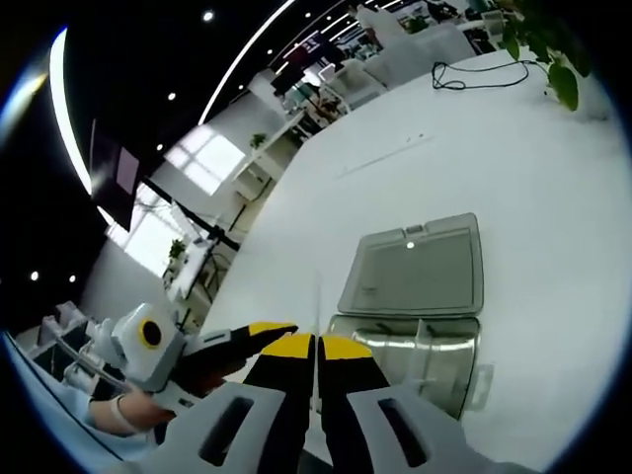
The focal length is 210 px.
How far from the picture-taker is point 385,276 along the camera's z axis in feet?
0.772

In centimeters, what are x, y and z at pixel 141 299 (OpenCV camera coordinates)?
(-354.0, 116.5, 299.6)

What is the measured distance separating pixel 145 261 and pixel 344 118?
14.757 feet

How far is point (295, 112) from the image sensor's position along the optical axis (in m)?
3.388

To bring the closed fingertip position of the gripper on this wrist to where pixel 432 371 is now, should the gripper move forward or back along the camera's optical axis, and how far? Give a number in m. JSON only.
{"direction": "forward", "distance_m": 0.027}

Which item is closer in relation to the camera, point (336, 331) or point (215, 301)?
point (336, 331)

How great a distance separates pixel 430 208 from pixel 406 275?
0.120m

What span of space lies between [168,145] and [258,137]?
2.402m

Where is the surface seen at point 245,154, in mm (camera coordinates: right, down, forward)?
(-1812, -2208, 4744)

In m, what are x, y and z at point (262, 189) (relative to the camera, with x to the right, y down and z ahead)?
(-1.225, -1.178, 4.452)

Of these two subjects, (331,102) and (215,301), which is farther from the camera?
(331,102)

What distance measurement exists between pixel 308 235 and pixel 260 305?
19.4 centimetres

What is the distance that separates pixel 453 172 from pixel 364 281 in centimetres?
22.7

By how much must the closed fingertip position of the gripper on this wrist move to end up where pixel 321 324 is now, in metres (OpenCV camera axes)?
(0.002, 0.061, 0.170)

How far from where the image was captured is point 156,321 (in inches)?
5.48

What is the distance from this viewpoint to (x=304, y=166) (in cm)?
83.5

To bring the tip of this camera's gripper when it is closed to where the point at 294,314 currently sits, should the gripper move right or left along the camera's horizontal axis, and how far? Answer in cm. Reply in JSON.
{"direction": "left", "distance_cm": 4.3}

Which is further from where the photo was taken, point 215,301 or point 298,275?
point 215,301

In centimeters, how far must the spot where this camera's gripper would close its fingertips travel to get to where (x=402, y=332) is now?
12.2

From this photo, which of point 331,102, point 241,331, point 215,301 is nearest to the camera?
point 241,331

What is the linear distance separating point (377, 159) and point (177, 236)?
4.573 meters

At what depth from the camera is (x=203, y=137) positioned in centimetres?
416.8

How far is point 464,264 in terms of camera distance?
17.0 centimetres

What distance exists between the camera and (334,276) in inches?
13.23

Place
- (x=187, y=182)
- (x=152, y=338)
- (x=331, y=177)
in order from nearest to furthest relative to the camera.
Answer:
(x=152, y=338)
(x=331, y=177)
(x=187, y=182)

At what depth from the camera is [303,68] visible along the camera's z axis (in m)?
1.912

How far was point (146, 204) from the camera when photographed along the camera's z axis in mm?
3375
